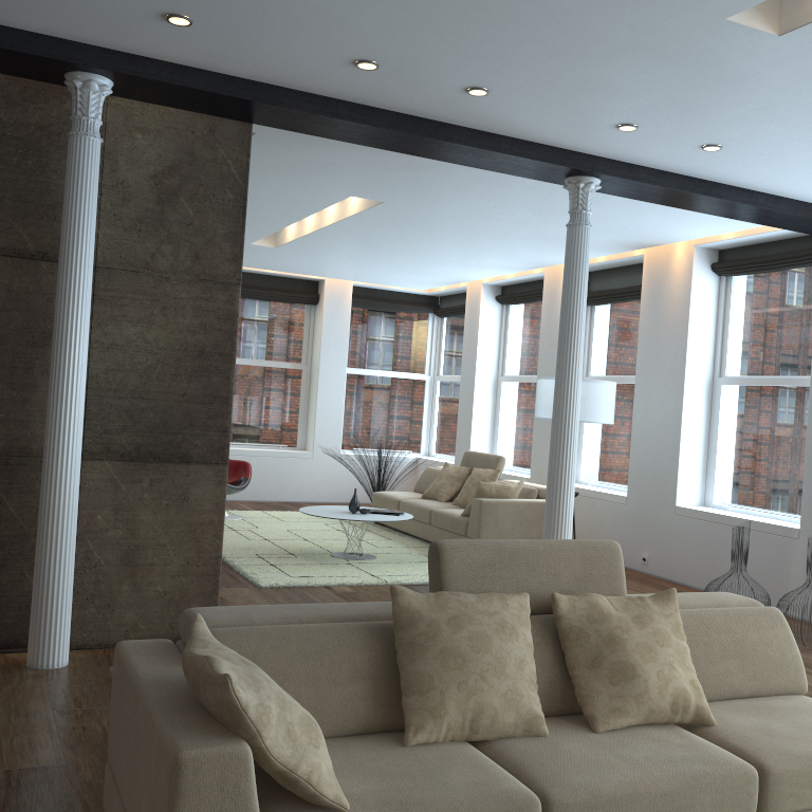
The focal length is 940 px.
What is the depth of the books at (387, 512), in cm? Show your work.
Endpoints: (368, 510), (401, 514)
Real size ≈ 29.8 cm
Size in pixels = sqrt((401 - 368)^2 + (514 - 510)^2) = 33 px
Distance from the camera = focal length * real size / size in pixels = 940 * 29.8 / 33 = 848.8 cm
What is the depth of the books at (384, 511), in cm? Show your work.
Endpoints: (366, 510), (402, 512)
Real size ≈ 32.9 cm
Size in pixels = sqrt((402 - 366)^2 + (512 - 510)^2) = 36 px
Distance from the camera = focal length * real size / size in pixels = 940 * 32.9 / 36 = 859.1 cm
